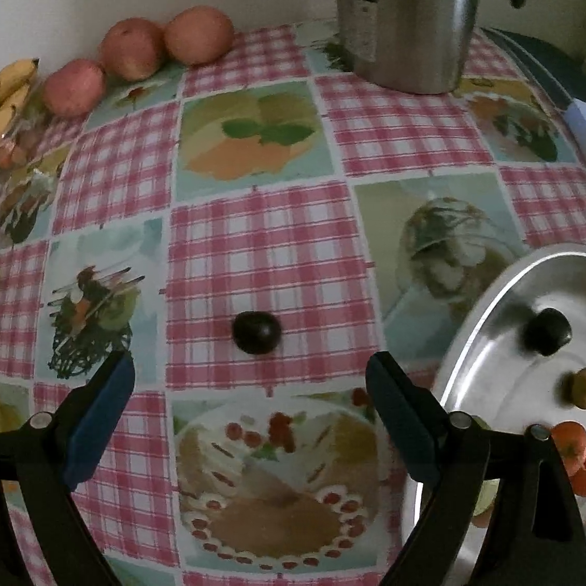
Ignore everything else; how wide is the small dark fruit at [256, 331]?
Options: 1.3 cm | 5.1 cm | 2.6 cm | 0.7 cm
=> 2.6 cm
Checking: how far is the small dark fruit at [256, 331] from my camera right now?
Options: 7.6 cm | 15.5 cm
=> 15.5 cm
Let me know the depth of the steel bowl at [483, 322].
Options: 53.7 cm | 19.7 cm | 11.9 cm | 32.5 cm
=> 11.9 cm
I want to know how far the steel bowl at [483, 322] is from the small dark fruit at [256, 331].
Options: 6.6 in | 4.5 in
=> 4.5 in
